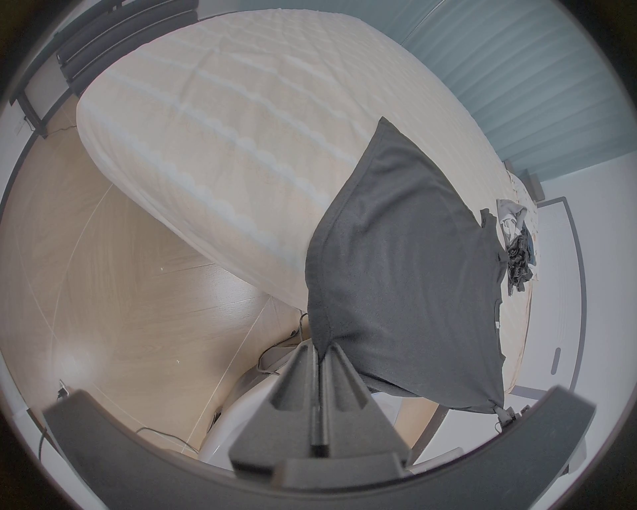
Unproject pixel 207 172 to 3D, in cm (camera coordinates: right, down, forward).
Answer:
(-11.8, -9.0, 15.8)

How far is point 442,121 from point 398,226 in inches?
21.47

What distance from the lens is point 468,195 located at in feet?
1.20

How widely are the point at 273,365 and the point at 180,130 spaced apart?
495mm

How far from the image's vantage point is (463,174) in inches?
14.81

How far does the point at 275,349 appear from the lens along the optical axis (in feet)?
1.65

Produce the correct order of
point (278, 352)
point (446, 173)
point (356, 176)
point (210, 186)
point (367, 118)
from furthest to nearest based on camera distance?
point (278, 352) > point (446, 173) > point (367, 118) > point (356, 176) > point (210, 186)

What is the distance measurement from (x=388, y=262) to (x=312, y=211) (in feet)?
0.37

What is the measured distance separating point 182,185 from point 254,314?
0.50 meters

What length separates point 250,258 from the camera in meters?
0.19

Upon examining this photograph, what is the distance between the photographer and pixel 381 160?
240 millimetres

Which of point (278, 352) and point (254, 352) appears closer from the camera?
point (278, 352)

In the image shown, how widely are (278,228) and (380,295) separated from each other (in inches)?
5.48

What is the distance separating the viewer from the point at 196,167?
154mm

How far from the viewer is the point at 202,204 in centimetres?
16.1

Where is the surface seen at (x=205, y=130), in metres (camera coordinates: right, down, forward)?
(-0.133, -0.150, 0.158)

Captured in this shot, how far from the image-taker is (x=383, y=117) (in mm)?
272

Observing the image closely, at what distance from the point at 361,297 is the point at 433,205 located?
8.54 inches

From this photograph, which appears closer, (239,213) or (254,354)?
(239,213)

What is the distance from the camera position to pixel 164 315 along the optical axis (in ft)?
1.45

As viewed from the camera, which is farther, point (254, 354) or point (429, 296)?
point (254, 354)

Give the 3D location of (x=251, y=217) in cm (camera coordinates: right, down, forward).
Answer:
(-6.8, -3.9, 17.2)

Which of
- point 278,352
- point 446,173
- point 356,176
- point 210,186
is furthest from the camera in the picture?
point 278,352
